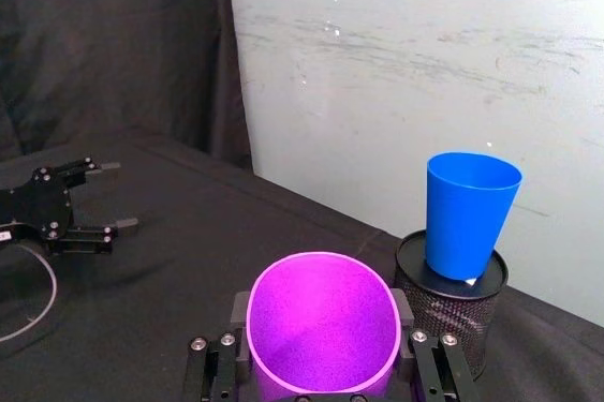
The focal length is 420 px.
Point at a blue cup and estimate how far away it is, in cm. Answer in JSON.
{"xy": [455, 197], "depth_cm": 28.1}
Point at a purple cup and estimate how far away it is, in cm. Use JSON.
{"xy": [324, 329], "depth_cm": 16.9}
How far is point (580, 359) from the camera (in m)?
0.360
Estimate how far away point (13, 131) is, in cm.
73.4
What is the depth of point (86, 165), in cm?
42.2
